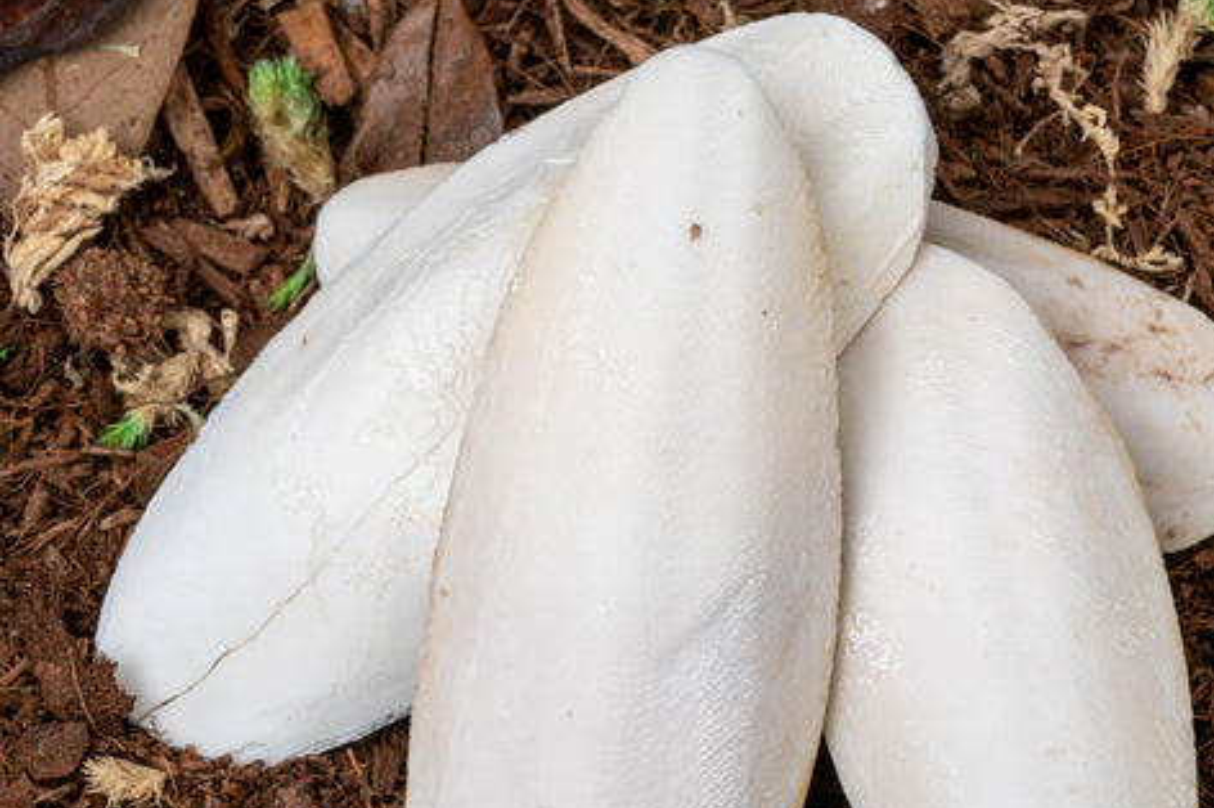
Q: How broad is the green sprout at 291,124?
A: 1.1 centimeters
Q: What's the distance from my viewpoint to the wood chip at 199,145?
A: 44.2 centimeters
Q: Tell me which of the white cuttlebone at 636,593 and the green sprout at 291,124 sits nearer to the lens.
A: the white cuttlebone
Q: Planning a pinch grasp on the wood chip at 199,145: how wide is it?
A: 0.6 centimeters
